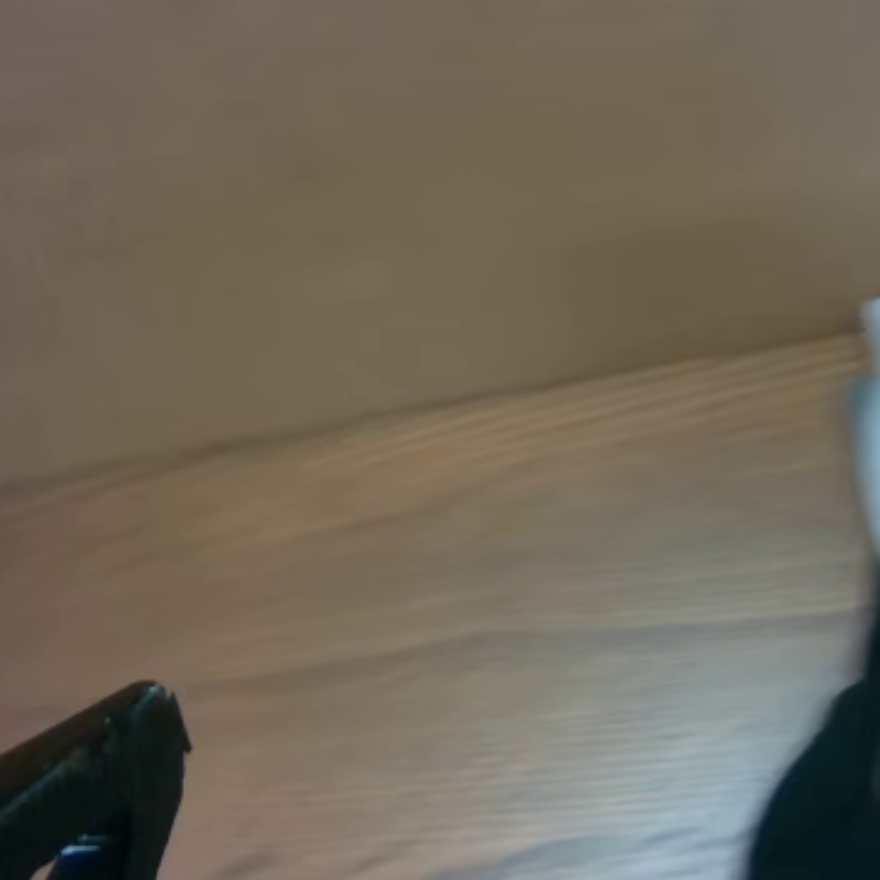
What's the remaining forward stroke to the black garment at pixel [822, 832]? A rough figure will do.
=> 15 cm
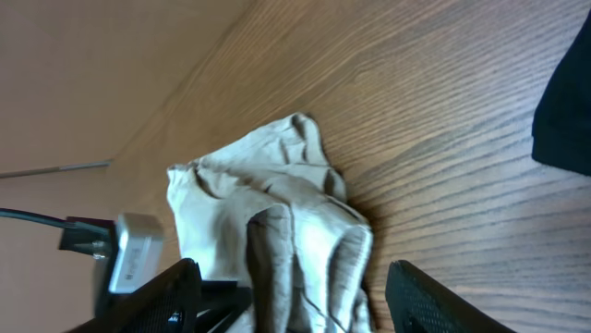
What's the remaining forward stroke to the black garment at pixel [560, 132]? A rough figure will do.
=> 10 cm
